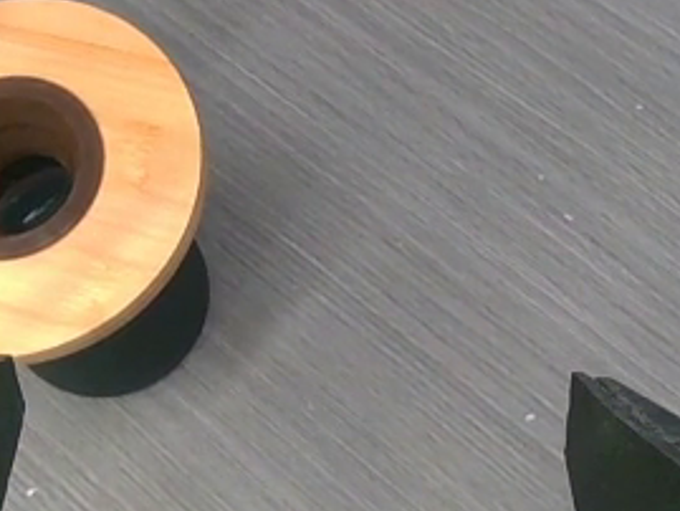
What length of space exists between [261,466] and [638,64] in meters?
0.252

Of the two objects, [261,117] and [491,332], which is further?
[261,117]

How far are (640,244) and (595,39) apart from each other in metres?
0.103

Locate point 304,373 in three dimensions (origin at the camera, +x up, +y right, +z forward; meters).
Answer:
(-0.050, -0.015, 0.423)

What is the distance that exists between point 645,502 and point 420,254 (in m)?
0.323

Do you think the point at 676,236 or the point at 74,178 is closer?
the point at 74,178

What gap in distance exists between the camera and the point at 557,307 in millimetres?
430

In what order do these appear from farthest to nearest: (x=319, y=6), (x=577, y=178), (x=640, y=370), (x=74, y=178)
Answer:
(x=319, y=6) → (x=577, y=178) → (x=640, y=370) → (x=74, y=178)

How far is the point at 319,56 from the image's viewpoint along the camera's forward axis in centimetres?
47.1

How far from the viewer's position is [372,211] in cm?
44.6

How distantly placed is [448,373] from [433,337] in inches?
0.65

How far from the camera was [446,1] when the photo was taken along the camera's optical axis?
18.86 inches

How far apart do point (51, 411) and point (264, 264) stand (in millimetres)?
112

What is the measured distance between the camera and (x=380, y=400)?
41.9 centimetres

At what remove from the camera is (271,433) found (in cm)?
41.5

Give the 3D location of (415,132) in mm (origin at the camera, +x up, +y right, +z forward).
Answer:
(56, 34, 458)

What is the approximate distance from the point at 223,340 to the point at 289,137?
3.91 inches

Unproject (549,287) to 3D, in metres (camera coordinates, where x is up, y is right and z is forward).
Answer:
(-0.014, 0.091, 0.433)

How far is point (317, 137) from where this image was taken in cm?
45.8

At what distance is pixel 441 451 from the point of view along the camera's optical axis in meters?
0.411

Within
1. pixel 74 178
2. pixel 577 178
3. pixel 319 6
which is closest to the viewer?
pixel 74 178

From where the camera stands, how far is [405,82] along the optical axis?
18.34 inches

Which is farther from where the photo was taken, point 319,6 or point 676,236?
point 319,6
